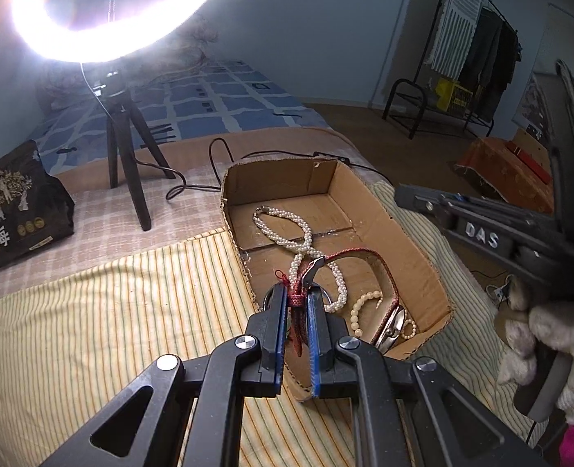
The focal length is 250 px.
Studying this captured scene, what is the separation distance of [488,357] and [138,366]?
0.406 meters

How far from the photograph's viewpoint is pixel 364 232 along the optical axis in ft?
1.048

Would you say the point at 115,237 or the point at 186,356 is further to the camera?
the point at 115,237

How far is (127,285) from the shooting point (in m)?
0.232

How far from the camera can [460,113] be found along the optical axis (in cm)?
162.2

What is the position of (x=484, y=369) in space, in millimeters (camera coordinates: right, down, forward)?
(247, 175, 209)

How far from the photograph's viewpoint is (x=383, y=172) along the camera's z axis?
1.171 metres

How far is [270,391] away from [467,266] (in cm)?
101.8

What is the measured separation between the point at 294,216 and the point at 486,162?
149.4 cm

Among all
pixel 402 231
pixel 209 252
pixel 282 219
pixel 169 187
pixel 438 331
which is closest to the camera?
pixel 438 331

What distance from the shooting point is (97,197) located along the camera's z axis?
0.316m

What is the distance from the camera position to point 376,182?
1.426 ft

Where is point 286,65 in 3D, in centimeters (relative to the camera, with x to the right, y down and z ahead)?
(-1.1, -111.7, 142.0)

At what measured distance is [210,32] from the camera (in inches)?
28.28

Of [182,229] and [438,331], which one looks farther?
[182,229]

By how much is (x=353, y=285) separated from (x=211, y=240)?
0.574 ft

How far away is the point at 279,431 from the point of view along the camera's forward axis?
0.166 meters

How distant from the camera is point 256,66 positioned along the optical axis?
1348 mm

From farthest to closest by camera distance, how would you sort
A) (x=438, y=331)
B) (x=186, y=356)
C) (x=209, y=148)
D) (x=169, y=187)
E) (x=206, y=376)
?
1. (x=209, y=148)
2. (x=169, y=187)
3. (x=186, y=356)
4. (x=438, y=331)
5. (x=206, y=376)

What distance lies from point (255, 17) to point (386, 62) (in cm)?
112.6

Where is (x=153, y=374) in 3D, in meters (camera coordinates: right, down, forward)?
(-0.039, 0.041, 0.057)

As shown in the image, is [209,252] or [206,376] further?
[209,252]

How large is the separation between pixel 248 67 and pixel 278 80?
484 mm
